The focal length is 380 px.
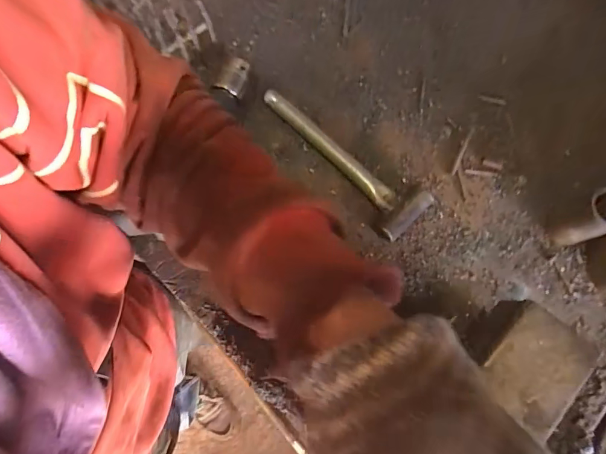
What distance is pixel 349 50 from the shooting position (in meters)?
0.509

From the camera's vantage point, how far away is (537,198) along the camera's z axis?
1.778ft

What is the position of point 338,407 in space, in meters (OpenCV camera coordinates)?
(0.013, 0.066, 0.137)

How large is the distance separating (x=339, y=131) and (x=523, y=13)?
31.5cm

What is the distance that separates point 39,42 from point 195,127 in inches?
3.22

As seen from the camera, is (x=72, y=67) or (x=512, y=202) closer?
(x=72, y=67)

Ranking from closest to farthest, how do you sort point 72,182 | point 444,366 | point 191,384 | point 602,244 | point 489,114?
point 444,366 < point 72,182 < point 602,244 < point 489,114 < point 191,384

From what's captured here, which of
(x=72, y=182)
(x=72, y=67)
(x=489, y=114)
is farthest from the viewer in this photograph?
(x=489, y=114)

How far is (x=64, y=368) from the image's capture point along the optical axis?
203 mm

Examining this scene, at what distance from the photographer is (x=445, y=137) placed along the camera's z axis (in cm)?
47.9

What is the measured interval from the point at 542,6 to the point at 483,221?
33.4 cm

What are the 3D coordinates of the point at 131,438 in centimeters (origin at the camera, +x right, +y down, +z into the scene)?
(-17.2, 21.2, 37.9)

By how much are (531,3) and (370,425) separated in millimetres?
625

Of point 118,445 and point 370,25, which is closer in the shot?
point 118,445

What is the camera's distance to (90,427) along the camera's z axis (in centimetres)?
24.9

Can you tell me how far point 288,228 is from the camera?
0.189m

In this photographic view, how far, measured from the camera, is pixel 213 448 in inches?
44.57

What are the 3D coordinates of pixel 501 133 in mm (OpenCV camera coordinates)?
(250, -118, 476)

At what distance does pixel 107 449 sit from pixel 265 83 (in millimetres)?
453

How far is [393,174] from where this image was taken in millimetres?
471

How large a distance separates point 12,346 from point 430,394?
0.173 m

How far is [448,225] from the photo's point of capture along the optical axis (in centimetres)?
45.2

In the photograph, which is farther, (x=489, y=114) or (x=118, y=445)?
(x=489, y=114)
